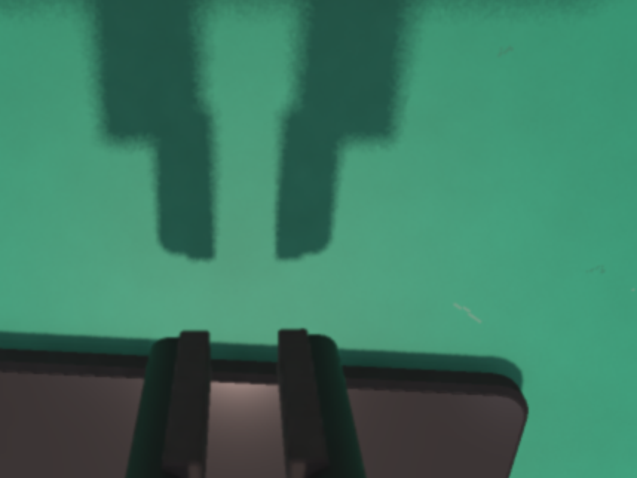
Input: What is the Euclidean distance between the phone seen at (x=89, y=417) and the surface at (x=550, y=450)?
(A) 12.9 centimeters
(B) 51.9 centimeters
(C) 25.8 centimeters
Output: A
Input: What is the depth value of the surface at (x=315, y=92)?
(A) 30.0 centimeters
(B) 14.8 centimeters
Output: B
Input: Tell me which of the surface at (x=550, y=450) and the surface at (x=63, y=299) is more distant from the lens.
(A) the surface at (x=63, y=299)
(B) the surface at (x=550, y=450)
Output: B
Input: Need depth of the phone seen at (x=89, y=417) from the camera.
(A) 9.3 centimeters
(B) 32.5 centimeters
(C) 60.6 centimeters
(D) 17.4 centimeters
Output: D
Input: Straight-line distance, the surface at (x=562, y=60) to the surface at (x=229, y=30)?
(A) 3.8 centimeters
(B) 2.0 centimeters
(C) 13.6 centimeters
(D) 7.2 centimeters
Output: D
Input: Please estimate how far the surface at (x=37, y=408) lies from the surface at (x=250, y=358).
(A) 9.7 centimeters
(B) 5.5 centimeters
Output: B
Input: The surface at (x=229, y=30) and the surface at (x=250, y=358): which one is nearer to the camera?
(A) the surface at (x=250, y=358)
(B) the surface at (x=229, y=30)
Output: B
